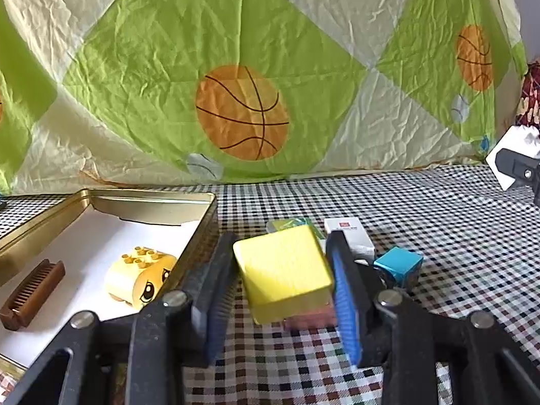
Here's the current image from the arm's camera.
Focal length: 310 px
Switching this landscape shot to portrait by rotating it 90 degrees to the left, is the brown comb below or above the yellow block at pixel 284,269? below
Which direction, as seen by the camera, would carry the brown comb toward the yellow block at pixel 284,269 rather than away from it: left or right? right
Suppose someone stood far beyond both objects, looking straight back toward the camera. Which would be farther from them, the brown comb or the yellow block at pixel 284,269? the yellow block
